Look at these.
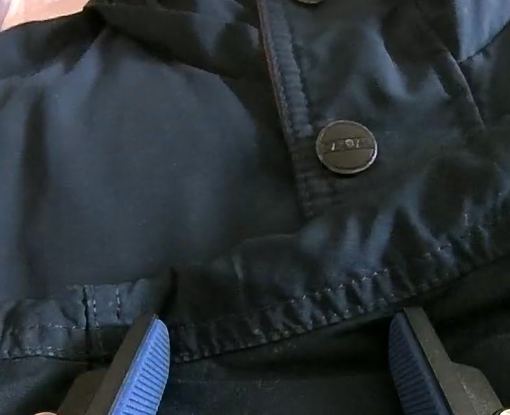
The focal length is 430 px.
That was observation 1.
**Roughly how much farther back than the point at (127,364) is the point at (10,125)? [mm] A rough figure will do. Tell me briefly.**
About 55 millimetres.

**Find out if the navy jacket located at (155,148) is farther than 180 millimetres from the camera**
No

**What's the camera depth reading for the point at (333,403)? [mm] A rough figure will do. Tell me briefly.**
98 millimetres, roughly.

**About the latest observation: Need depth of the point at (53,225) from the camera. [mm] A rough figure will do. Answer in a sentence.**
I'd estimate 125 millimetres.

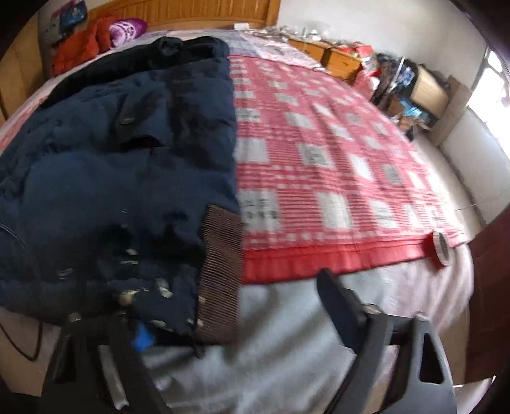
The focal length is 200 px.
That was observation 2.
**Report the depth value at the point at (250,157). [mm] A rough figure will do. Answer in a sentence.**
The point at (250,157) sits about 198 millimetres away.

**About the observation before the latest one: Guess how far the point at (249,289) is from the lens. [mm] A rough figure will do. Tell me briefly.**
About 106 millimetres.

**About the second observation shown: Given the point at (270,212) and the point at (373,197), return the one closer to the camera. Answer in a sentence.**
The point at (270,212) is nearer the lens.

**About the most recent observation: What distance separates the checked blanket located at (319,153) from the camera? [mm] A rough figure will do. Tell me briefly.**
About 222 millimetres from the camera.

